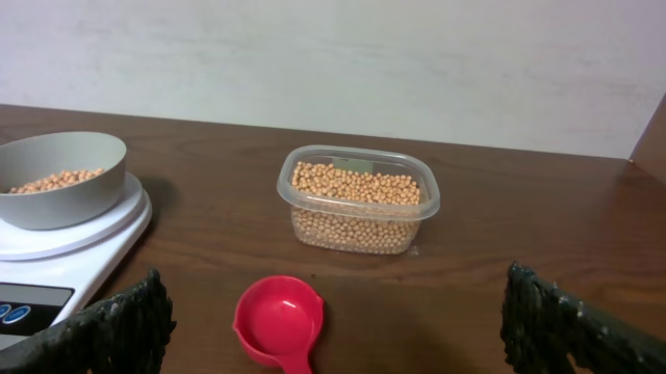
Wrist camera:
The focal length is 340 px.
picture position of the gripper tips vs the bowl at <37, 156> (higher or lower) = lower
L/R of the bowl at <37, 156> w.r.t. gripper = left
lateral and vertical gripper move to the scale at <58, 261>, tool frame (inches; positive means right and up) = [-9.1, -4.1]
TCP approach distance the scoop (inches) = 4.9
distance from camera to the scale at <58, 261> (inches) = 11.2
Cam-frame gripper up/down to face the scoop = down
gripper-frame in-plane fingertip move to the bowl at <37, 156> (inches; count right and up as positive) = [-11.4, -1.6]
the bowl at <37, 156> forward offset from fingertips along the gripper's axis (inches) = 9.4
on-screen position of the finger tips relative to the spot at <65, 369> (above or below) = above
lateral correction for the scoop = left
